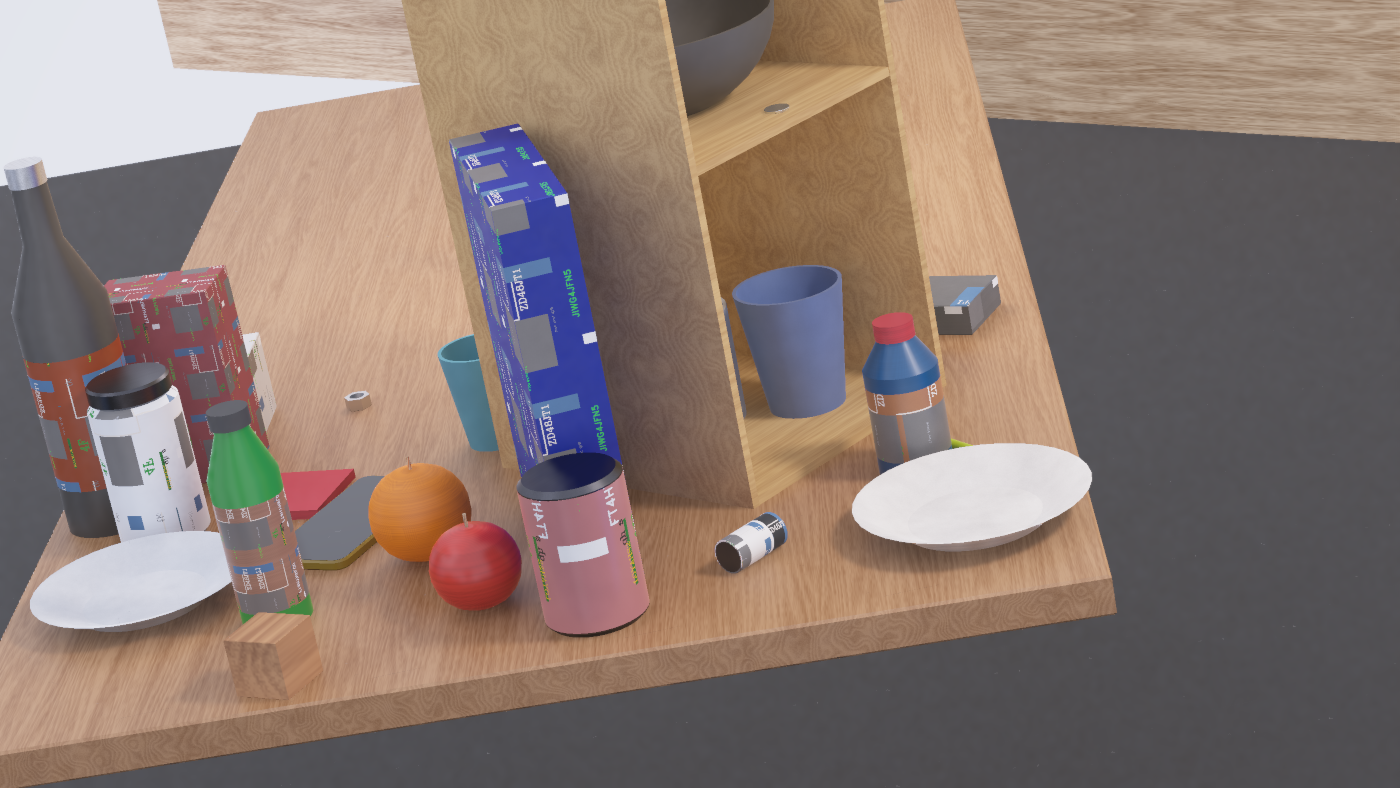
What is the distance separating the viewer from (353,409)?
2.747 metres

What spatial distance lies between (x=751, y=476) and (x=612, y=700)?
6.090 feet

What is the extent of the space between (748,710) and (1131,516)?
671mm

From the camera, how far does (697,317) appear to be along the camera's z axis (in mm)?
2357

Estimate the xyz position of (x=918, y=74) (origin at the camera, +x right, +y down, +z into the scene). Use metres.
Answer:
(0.228, -0.333, 3.401)

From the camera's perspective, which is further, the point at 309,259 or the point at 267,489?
the point at 309,259

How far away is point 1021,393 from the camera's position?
8.252ft

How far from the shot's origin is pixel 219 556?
2.464 metres

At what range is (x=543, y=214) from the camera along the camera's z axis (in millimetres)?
2213

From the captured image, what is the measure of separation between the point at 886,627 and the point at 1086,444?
2562 mm

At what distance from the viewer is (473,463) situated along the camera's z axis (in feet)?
8.482

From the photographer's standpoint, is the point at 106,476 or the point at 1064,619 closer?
the point at 1064,619

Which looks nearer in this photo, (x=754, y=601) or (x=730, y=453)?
(x=754, y=601)

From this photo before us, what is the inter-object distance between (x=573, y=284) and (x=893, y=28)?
1.428 meters

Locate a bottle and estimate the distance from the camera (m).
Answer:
(904,394), 2.366 m

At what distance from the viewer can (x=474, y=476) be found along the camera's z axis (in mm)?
2559

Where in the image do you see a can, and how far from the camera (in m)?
(583, 544), 2.209 m

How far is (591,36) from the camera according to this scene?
231.7 cm

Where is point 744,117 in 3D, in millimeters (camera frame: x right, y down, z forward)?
(33, -204, 2405)
